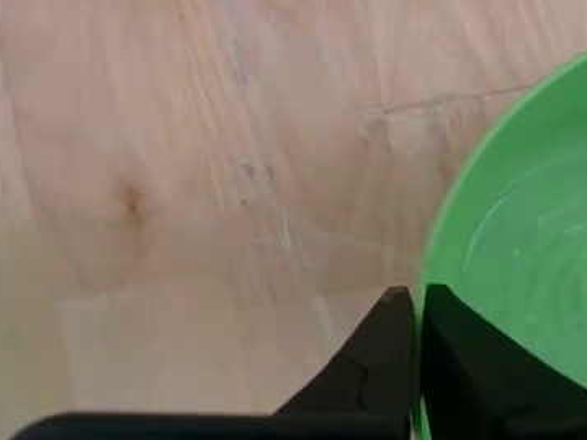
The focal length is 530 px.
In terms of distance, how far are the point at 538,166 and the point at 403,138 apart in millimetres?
33

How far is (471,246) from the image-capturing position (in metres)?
0.122

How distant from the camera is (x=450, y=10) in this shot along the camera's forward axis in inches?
4.87

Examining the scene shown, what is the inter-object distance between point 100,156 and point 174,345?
0.166ft

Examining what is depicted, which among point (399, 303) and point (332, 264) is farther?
point (332, 264)

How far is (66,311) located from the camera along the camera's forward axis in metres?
0.141

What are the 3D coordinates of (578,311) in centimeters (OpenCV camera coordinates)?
(7.0, 2.3, 12.1)

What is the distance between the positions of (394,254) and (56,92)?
92 millimetres

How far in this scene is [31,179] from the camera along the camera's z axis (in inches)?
5.47

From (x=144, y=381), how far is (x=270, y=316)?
0.037 metres

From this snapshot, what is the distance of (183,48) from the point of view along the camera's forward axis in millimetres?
132

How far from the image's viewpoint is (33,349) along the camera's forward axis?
0.143m

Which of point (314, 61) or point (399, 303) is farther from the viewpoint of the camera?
point (314, 61)

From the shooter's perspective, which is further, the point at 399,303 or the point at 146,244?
the point at 146,244

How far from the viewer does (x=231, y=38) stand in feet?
0.427

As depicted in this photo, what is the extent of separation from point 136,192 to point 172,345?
0.130 ft

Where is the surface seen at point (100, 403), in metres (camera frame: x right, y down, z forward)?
(-0.049, 0.047, 0.143)

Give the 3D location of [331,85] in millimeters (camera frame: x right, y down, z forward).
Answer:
(10, -33, 128)

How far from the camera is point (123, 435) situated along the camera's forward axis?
0.037m

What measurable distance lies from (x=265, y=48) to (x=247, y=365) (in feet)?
0.259

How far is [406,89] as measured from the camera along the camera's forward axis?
126 millimetres
